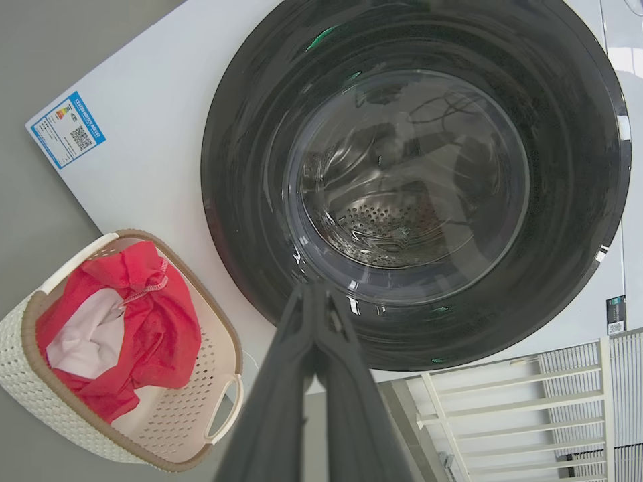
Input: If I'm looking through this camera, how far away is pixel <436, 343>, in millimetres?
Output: 419 mm
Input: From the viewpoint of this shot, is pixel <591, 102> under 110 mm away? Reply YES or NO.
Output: NO
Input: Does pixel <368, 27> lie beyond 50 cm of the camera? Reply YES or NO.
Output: NO
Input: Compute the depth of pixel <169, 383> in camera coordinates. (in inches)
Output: 16.4 in
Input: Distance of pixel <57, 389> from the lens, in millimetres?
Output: 268 mm
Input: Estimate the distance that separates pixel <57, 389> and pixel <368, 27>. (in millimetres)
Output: 419 mm
